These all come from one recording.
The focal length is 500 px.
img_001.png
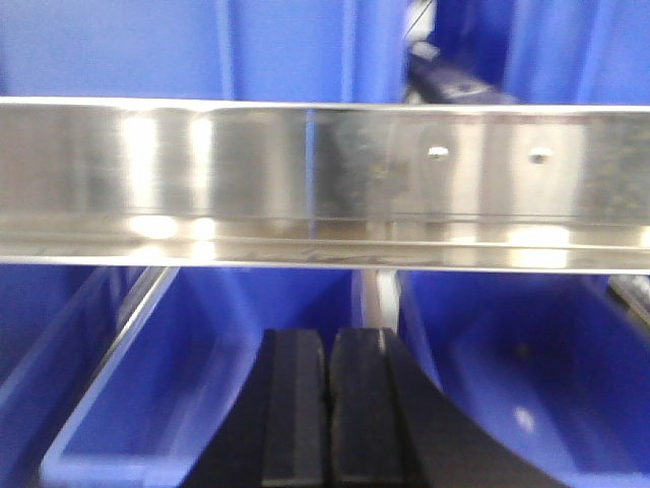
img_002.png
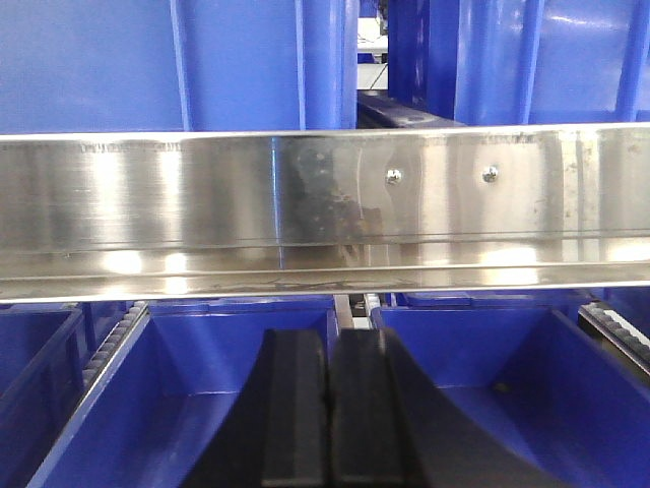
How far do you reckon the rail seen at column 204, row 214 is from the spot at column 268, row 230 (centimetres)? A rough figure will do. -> 4 cm.
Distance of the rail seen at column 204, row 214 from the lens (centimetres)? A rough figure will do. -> 28 cm.
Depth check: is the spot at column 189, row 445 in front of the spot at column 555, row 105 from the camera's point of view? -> No.
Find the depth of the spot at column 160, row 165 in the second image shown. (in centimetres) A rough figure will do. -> 27 cm.
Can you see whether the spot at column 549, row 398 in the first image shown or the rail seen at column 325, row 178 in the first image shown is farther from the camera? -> The spot at column 549, row 398 in the first image shown.
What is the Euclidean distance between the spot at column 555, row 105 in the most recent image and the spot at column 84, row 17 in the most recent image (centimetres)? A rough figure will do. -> 28 cm.
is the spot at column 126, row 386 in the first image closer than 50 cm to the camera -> No.
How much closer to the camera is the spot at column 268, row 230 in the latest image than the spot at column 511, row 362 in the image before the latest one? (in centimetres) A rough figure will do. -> 63 cm.
